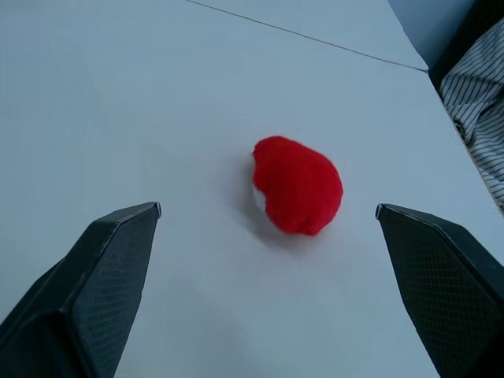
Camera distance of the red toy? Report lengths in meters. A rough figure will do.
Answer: 0.17 m
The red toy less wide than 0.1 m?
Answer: yes
